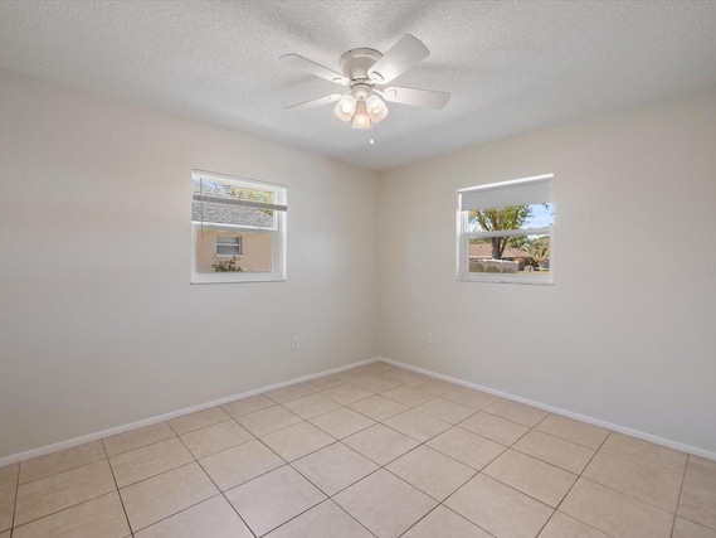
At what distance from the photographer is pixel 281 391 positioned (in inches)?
133

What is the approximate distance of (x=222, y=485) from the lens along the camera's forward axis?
1.94 m

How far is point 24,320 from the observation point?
215cm

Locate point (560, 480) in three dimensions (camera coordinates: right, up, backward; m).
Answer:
(1.21, -1.26, -2.03)

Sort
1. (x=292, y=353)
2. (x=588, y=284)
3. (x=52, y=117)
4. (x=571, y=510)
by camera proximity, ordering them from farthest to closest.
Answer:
(x=292, y=353), (x=588, y=284), (x=52, y=117), (x=571, y=510)

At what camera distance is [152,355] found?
105 inches

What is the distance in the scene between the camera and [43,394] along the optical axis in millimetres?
2215

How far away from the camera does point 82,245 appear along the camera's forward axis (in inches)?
92.4

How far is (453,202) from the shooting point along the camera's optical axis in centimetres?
365

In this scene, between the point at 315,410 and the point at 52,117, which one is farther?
the point at 315,410

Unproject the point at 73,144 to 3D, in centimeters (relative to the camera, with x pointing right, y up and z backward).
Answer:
(-199, 87, -231)

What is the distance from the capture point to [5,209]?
2.09m

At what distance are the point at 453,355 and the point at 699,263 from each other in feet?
6.84

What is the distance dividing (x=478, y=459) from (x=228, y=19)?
116 inches

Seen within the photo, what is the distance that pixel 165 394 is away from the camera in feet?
8.96

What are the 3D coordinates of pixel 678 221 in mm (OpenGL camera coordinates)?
(2225, 331, -2384)

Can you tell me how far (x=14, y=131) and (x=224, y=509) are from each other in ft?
8.68

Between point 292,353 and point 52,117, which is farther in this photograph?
point 292,353

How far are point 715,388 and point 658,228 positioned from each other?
3.64ft

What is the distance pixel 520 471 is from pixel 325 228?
2.82m

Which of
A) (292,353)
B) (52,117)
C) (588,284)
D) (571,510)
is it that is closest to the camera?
(571,510)

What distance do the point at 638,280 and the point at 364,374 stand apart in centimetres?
269

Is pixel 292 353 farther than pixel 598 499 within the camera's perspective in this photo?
Yes
